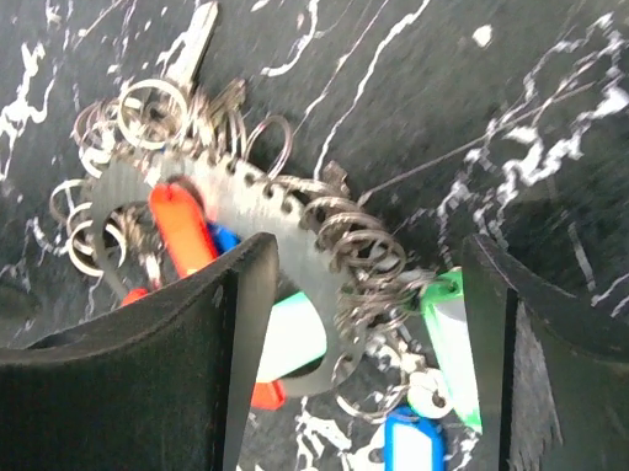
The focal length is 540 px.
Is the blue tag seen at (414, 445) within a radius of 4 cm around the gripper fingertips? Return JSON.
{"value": false}

